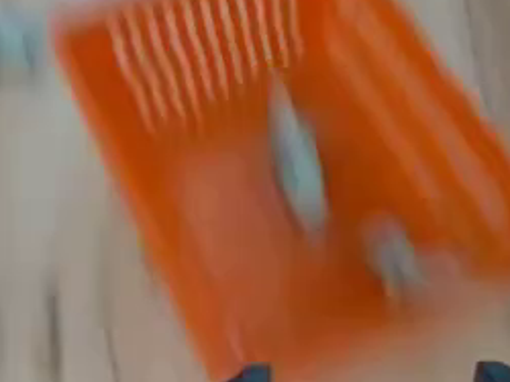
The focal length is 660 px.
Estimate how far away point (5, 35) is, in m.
0.28
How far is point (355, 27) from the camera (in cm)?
25.3
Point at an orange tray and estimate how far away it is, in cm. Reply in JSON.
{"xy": [272, 13], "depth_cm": 26.3}
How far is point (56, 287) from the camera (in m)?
0.25
